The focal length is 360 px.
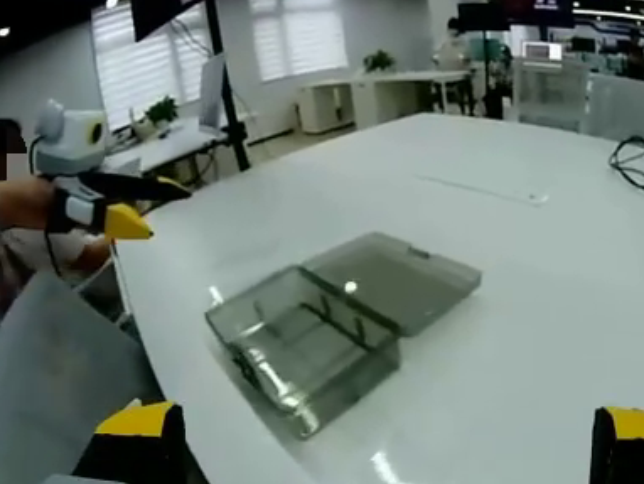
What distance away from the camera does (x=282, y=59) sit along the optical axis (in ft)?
15.534

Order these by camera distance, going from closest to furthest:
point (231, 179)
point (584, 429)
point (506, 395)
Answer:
point (584, 429), point (506, 395), point (231, 179)

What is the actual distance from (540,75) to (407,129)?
1.171 m

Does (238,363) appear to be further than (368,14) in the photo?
No

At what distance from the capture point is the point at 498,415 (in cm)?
22.1

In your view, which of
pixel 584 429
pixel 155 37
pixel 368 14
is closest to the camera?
pixel 584 429

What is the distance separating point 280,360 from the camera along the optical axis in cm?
32.8

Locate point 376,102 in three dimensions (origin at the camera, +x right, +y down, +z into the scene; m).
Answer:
(0.571, -1.583, 3.773)

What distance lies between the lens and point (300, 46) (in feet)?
15.732

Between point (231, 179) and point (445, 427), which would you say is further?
point (231, 179)

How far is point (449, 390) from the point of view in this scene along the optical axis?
255mm

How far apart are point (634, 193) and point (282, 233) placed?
0.647 meters

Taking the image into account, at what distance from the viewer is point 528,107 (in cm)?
168.0

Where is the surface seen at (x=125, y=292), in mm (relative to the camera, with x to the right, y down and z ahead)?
(-331, 79, 526)

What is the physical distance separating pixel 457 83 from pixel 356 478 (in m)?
4.332

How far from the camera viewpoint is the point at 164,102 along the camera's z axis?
3077 millimetres

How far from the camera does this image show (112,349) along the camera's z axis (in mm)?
342

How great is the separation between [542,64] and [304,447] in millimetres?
2108

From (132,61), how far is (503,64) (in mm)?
4555

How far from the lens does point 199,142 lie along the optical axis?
98.9cm

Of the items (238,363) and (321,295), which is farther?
(321,295)

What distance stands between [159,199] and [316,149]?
71.4 cm

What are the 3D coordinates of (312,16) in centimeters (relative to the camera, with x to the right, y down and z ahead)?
(-29.5, -346.0, 471.6)
